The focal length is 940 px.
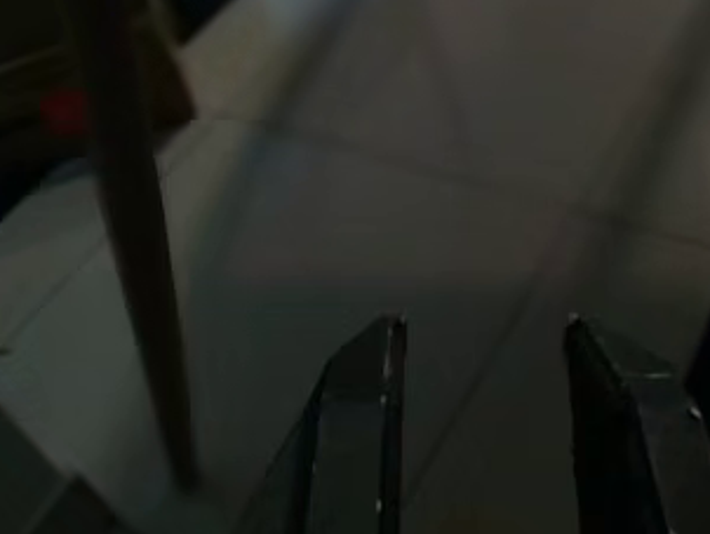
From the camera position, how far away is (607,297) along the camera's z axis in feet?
3.387

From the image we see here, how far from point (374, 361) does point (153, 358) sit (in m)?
0.797

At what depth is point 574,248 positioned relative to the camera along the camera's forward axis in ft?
3.578

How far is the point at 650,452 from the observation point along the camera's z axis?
8.2cm

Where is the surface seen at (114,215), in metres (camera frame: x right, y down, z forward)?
(-0.190, -0.042, 0.773)

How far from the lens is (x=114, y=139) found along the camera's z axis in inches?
28.75

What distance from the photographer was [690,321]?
3.225 feet

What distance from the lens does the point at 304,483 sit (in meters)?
0.081

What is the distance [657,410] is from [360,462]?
28mm

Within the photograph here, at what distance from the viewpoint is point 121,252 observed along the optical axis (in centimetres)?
79.7

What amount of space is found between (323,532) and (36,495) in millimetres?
912

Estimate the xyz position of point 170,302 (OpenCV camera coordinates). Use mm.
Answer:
(-158, 30, 838)

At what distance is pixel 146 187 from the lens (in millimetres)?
768

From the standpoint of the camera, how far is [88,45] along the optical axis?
679mm

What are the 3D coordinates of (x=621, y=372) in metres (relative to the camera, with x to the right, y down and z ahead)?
(0.026, 0.010, 0.092)
